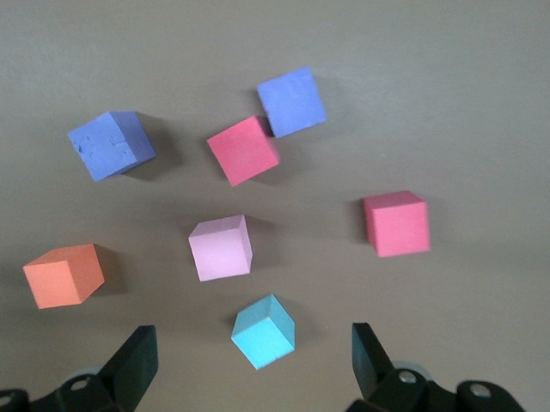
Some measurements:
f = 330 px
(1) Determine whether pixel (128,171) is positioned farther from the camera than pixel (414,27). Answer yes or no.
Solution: Yes.
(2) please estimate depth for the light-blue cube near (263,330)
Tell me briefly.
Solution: It's about 0.429 metres away.
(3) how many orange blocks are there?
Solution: just one
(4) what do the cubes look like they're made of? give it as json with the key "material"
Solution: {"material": "painted wood"}
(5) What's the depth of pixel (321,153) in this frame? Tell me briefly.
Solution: About 0.423 metres from the camera.
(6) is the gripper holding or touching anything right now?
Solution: no, nothing
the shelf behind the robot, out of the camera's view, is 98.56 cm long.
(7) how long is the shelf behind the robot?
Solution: the shelf behind the robot is 98.56 cm long.
